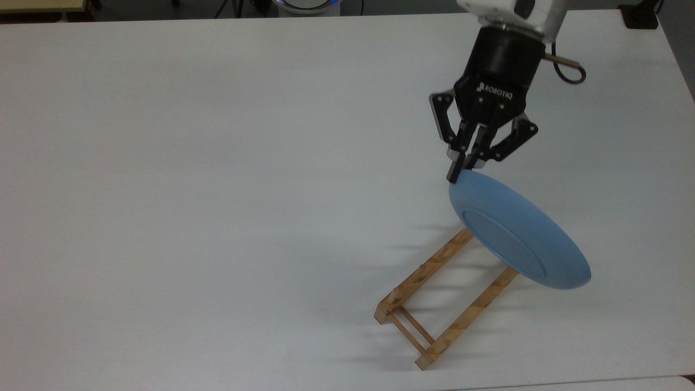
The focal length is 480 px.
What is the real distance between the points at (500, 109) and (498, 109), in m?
0.002
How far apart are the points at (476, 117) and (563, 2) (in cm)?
14.3
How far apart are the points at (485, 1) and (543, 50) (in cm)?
9.7
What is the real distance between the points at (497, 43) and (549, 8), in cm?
5.8
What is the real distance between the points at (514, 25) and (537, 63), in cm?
5.0
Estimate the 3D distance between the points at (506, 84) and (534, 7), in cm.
8.5
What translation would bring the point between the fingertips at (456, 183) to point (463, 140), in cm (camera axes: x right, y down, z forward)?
0.3, -4.9, -2.4
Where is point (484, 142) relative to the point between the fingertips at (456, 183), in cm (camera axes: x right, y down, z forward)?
2.6, -4.7, -2.4
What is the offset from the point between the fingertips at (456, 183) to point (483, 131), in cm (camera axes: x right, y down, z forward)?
2.7, -6.1, -2.0
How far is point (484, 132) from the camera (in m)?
0.56
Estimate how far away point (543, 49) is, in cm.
52.4
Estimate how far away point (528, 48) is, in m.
0.51
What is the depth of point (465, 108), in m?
0.55
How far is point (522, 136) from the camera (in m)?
0.55
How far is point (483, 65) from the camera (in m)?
0.52
